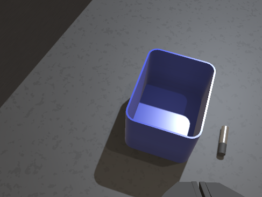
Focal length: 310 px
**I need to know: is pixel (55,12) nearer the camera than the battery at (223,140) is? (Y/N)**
N

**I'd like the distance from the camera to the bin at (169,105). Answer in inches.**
That's 18.6 in.

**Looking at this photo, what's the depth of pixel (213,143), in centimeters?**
About 44.6 cm.

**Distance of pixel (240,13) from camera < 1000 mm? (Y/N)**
Y

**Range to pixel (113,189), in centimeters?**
Its depth is about 40.8 cm.

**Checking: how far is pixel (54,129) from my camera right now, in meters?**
Maybe 0.451 m.

